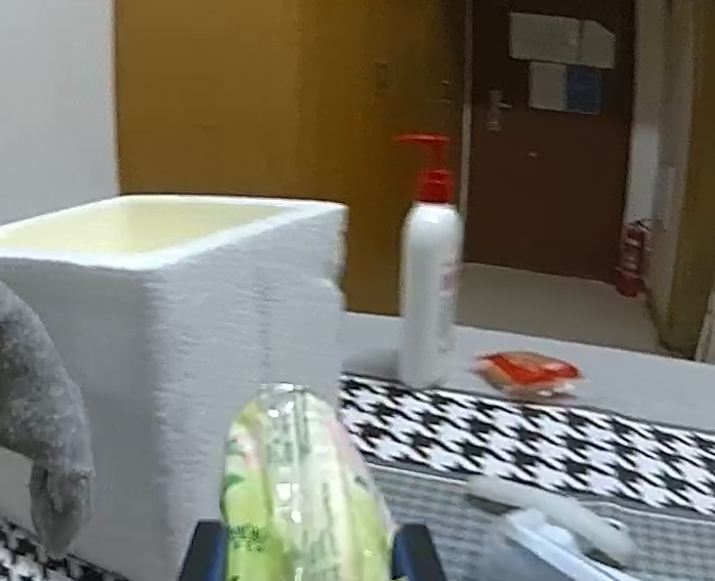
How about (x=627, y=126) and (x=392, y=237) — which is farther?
(x=627, y=126)

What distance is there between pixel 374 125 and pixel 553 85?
6.598 feet

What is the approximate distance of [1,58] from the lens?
49.75 inches

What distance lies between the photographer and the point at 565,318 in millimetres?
3096

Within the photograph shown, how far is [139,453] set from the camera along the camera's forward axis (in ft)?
0.78

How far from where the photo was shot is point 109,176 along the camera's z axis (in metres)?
1.72

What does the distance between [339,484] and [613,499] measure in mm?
300

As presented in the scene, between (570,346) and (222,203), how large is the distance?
0.39 meters

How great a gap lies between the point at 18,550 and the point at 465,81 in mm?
3883

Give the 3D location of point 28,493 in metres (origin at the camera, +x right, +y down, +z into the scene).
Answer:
(-0.172, 0.102, 0.284)

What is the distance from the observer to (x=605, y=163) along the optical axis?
3.64m

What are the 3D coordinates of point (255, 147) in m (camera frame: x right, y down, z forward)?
(-0.260, -0.378, 1.600)

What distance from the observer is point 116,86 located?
1.68 m

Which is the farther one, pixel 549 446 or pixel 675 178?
pixel 675 178

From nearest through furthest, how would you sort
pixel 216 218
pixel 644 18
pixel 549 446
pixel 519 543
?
pixel 519 543
pixel 216 218
pixel 549 446
pixel 644 18

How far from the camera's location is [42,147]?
1449mm

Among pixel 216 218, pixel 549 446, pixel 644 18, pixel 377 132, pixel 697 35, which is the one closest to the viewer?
pixel 216 218

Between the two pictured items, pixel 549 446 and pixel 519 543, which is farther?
pixel 549 446

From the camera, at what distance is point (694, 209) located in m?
2.53

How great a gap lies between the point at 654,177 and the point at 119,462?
12.915 feet

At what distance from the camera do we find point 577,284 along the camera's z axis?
3.73m

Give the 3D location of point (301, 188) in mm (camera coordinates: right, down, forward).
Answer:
(-142, -268, 1622)

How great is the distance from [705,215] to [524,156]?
1.48 meters
